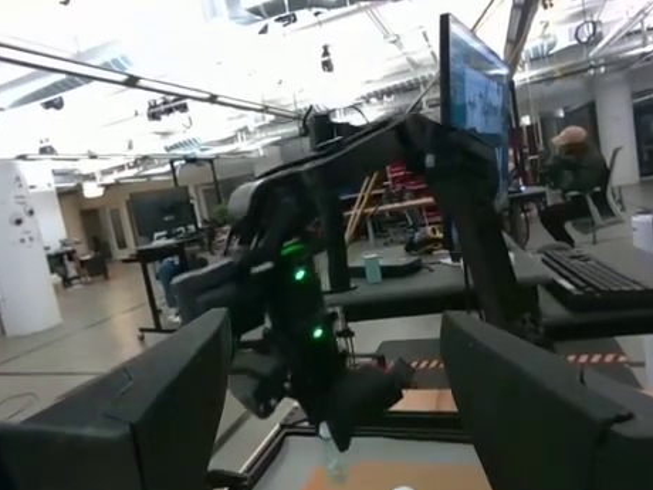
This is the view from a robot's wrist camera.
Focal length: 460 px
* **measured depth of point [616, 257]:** 1.142 meters.
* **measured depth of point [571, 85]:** 4.946 meters.
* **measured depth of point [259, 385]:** 0.377 meters.
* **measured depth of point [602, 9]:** 4.720 meters.
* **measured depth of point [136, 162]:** 5.375 meters.
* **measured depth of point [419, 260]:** 1.099 meters.
